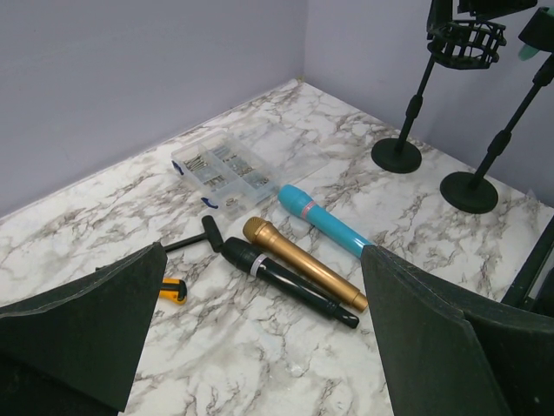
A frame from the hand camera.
Quick check: how far is the point at (96, 69) from the point at (80, 247) in inches? Just the number.
12.4
Estimate how far the point at (350, 308) lies from the point at (12, 255) in the physical scene. Report lengths in inches. Just the number.
22.0
Which is the far one, the point at (275, 181) or the point at (16, 367)?
point at (275, 181)
What's the z-distance of the point at (309, 202) from the camera in inches? Just the number.
24.0
Relative to the camera, is the point at (350, 308) nearer than the point at (96, 69)? (yes/no)
Yes
From this vantage point, how far off is the point at (80, 247) in inches? Just the number.
22.7
